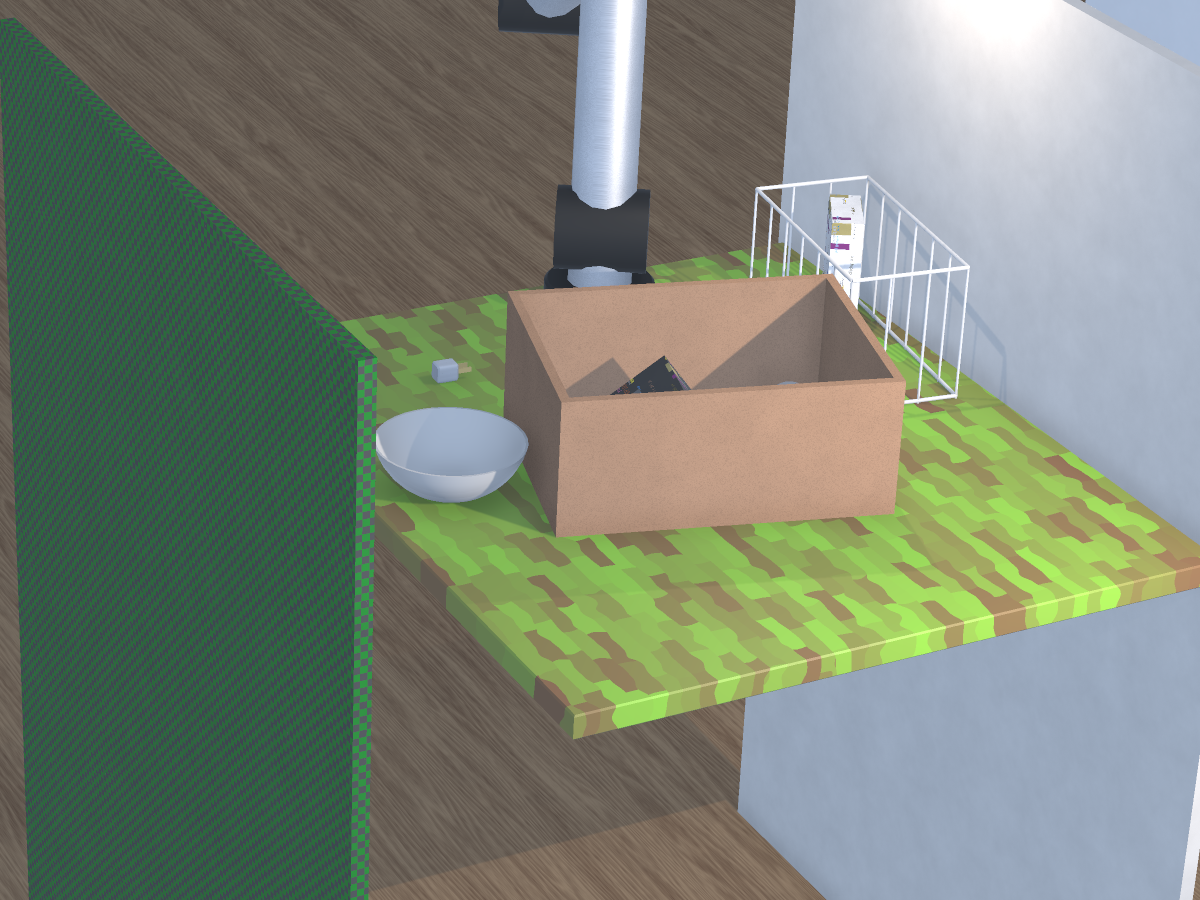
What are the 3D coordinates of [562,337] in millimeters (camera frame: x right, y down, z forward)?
(-45, -134, 4261)

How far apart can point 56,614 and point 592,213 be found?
837 millimetres

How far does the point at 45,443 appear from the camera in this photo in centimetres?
427.9

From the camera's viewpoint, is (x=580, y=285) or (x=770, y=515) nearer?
(x=770, y=515)

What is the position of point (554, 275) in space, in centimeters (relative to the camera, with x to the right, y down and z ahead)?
(-5.9, -22.5, 460.6)

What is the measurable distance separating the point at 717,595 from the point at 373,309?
289.3 cm

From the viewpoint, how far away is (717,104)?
7771 millimetres

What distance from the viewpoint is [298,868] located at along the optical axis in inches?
148.37

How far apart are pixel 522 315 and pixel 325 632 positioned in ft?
2.33

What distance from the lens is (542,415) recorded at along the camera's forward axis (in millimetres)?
4077

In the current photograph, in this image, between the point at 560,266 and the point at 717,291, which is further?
the point at 560,266

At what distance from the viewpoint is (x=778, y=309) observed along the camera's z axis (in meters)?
4.31

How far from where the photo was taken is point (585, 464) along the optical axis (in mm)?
4013

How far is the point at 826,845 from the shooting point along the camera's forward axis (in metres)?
5.02

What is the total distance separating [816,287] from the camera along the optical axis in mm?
4307

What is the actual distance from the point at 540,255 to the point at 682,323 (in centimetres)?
273.8

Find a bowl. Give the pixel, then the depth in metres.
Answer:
(450, 452), 4.192 metres
